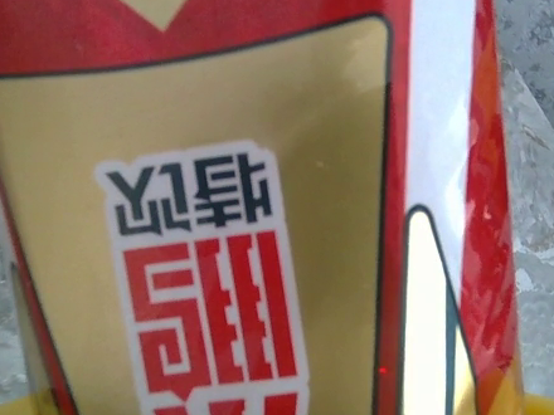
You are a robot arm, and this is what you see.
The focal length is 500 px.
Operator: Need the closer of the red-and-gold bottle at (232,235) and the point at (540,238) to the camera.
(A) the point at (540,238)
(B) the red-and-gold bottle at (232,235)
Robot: (B)
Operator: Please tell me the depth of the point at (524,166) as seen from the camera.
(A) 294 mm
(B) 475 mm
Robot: (B)
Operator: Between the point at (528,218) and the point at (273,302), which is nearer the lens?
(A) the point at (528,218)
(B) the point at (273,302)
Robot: (B)
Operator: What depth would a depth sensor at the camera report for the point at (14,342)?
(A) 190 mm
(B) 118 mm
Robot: (A)
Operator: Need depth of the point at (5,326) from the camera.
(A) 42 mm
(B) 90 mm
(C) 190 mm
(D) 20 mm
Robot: (C)
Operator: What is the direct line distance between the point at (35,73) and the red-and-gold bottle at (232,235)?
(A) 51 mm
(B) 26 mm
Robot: (B)
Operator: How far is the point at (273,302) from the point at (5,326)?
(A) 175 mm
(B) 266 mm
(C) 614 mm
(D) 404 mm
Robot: (A)
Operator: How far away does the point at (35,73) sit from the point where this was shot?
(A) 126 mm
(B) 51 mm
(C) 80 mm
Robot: (B)
